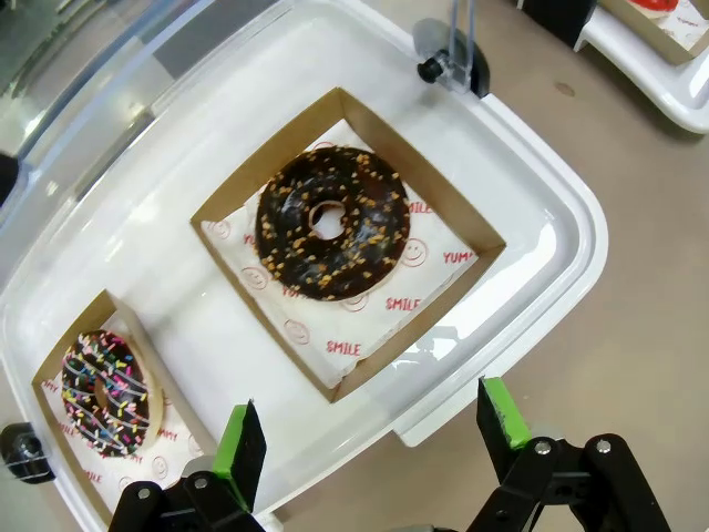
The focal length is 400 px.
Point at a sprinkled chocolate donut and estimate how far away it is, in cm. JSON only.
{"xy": [336, 268], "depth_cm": 21.1}
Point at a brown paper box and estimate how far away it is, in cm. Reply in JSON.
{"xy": [336, 105], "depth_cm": 24.0}
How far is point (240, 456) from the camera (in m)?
0.114
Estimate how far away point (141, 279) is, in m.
0.262
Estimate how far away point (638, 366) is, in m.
0.214
